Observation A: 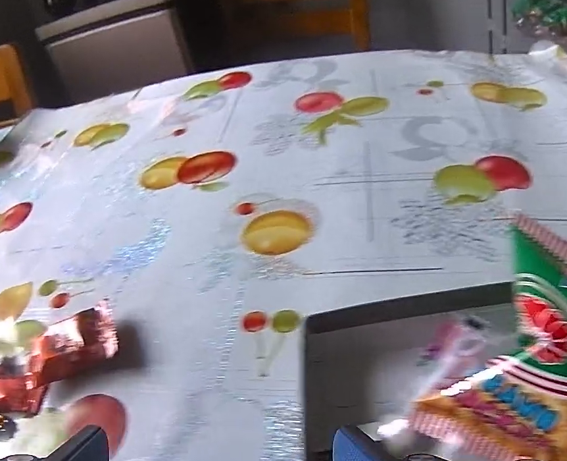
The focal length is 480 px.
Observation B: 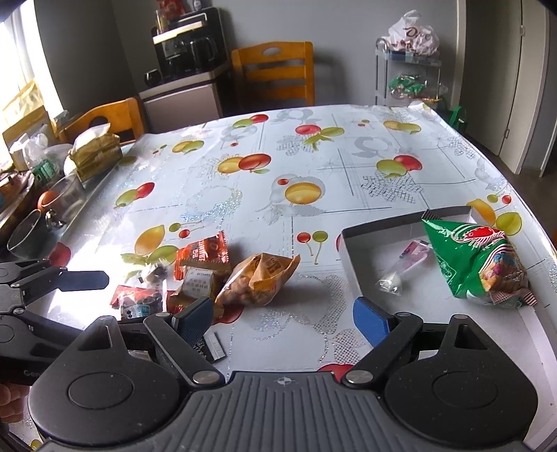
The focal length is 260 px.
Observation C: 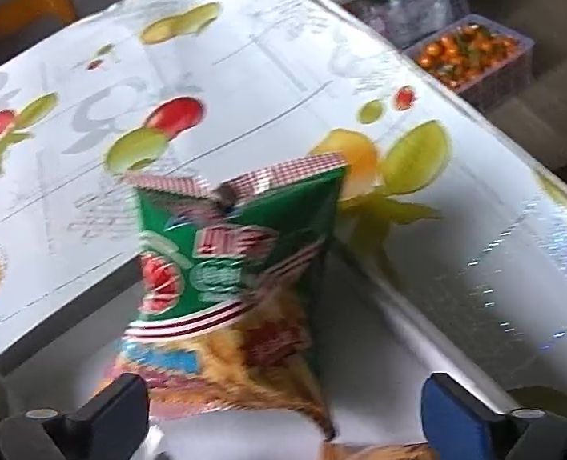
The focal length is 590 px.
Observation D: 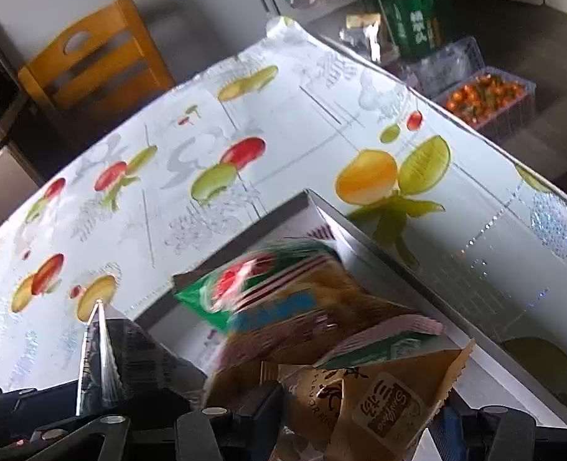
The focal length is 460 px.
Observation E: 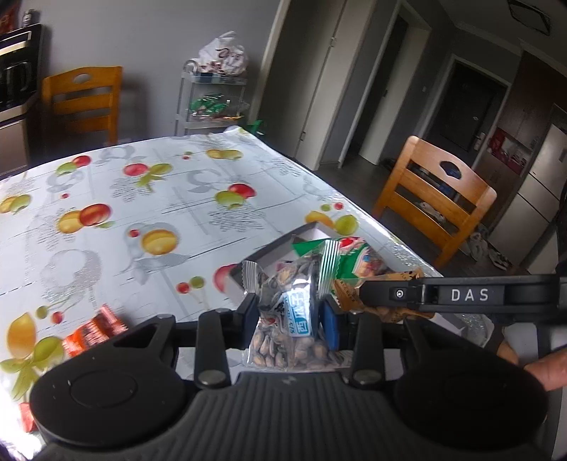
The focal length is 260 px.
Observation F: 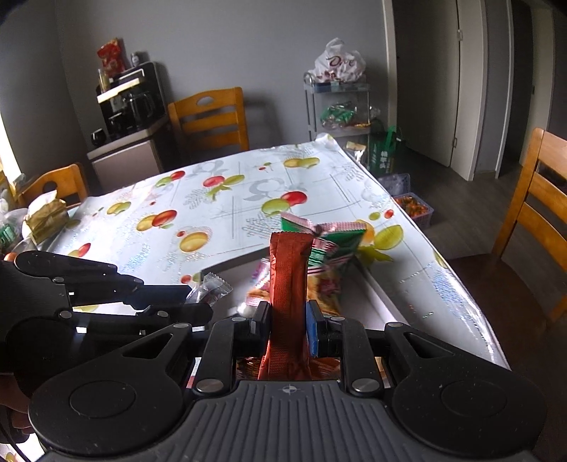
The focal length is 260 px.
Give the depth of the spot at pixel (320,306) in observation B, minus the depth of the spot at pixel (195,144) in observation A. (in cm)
-26.8 centimetres
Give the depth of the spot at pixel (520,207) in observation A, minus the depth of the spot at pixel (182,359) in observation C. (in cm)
12.1 centimetres
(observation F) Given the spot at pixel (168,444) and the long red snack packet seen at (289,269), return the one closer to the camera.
The spot at pixel (168,444)
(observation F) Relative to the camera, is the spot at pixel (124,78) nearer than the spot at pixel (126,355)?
No
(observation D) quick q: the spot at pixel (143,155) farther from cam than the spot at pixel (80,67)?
No
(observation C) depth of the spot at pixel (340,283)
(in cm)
29.2 centimetres
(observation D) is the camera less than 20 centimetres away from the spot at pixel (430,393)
Yes
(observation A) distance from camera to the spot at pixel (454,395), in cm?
20.1 centimetres
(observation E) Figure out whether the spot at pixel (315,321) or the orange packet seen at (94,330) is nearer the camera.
The spot at pixel (315,321)
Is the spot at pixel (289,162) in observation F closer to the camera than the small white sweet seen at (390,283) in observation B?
No
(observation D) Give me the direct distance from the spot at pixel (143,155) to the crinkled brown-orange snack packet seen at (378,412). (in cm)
54.1 centimetres
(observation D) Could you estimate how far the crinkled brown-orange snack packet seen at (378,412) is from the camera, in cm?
11.0 centimetres
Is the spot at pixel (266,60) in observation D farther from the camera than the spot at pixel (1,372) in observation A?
Yes
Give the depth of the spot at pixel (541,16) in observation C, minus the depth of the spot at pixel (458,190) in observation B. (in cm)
136.2 centimetres
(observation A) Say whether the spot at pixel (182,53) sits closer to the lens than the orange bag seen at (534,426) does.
No
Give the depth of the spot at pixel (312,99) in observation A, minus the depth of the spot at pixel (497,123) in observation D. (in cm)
-79.3 centimetres
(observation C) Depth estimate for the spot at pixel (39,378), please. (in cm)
30.2 centimetres
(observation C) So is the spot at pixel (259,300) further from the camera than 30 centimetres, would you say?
No
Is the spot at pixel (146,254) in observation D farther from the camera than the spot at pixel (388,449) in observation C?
Yes
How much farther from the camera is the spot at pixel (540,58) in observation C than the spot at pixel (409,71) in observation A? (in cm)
99.2 centimetres
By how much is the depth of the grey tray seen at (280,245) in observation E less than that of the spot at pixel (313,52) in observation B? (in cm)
78.2 centimetres
